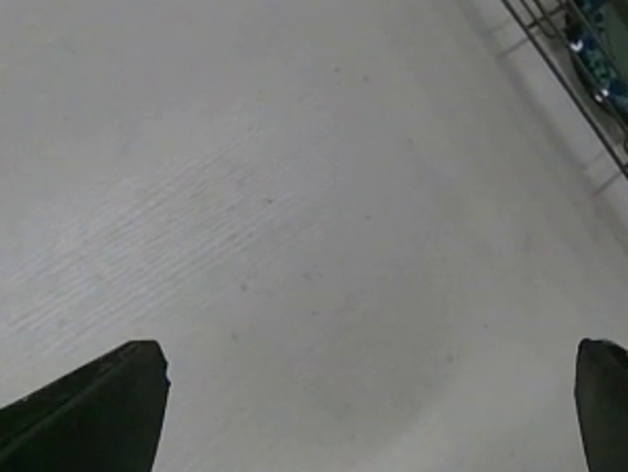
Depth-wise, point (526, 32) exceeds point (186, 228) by 12.1 cm.
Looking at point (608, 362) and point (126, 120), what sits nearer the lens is point (608, 362).
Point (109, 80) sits 42.4 cm from the camera.
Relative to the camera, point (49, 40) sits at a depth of 41.9 cm.
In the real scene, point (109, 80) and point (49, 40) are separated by 3.4 cm, point to point.
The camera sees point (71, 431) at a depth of 11.2 cm.
